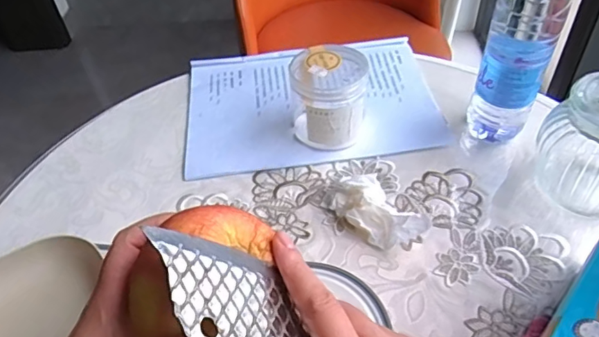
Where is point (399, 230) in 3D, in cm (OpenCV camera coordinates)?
(8.9, 5.5, 43.7)

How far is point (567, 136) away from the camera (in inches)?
16.63

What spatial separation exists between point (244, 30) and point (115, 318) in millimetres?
860

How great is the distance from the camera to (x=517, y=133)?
53.4 centimetres

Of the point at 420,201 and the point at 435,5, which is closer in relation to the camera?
the point at 420,201

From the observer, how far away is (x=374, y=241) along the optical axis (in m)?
0.450

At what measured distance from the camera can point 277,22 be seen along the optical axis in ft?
3.852

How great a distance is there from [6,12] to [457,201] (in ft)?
6.392

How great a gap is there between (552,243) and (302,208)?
230 millimetres

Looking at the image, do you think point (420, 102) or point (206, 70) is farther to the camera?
point (206, 70)

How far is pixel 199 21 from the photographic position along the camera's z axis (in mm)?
1981

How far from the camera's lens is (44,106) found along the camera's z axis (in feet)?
6.228

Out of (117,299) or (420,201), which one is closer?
(117,299)

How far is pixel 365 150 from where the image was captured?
21.19 inches

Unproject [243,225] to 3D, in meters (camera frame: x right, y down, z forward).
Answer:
(-0.031, 0.032, 0.273)

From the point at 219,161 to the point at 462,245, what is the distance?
264mm

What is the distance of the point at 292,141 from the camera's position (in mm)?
555

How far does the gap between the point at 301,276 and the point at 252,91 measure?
39.9 centimetres

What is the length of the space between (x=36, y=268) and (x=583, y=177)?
481mm

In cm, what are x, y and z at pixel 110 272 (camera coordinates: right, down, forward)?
(-10.6, 5.9, 27.6)

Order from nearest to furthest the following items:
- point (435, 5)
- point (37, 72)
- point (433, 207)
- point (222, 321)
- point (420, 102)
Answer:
1. point (222, 321)
2. point (433, 207)
3. point (420, 102)
4. point (435, 5)
5. point (37, 72)

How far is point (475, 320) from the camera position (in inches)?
15.66

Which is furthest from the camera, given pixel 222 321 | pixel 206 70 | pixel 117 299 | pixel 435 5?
pixel 435 5
